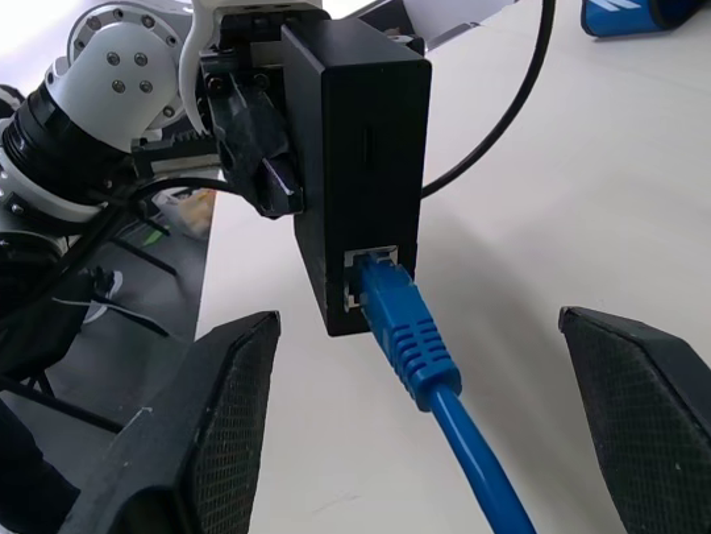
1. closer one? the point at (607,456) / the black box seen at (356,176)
the point at (607,456)
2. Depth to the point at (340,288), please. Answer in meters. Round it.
about 0.14 m
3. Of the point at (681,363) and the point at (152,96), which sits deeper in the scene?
the point at (152,96)
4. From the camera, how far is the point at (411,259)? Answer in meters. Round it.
about 0.14 m
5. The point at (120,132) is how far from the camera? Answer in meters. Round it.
about 0.24 m
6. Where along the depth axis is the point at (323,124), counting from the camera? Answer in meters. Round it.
about 0.12 m
